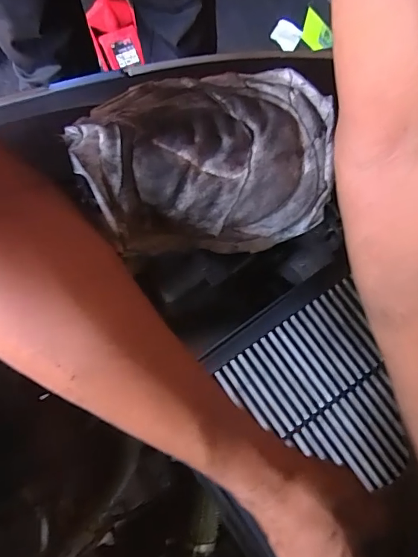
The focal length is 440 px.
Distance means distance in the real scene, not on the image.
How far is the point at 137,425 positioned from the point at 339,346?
0.740 feet

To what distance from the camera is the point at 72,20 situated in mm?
705

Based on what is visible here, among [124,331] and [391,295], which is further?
[391,295]

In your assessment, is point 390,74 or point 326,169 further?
point 326,169

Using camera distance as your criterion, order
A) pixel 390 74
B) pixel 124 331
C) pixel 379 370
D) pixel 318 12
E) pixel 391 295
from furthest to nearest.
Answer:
pixel 318 12 → pixel 379 370 → pixel 391 295 → pixel 124 331 → pixel 390 74

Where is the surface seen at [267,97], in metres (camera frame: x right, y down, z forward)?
(0.040, -0.123, 0.296)

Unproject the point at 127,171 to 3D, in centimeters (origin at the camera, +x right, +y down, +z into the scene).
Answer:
(-4.6, -6.1, 24.8)

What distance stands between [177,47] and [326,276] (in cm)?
56.9

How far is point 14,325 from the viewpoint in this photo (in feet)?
0.717

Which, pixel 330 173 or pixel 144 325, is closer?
pixel 144 325

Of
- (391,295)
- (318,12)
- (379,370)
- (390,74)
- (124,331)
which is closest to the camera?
(390,74)

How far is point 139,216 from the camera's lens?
0.272 metres

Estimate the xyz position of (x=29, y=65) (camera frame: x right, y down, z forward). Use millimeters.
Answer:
(-308, -365, 743)

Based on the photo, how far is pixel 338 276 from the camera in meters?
0.418

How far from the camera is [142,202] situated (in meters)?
0.270

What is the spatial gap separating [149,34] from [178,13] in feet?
0.357

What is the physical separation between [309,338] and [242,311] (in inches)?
12.19

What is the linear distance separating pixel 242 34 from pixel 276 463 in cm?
182.9

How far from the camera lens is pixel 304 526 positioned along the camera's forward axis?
0.875ft

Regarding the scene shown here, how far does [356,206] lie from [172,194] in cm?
10.9

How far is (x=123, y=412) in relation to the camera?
0.245 metres

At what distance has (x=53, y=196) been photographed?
0.826ft

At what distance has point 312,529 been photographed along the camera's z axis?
26.6 cm
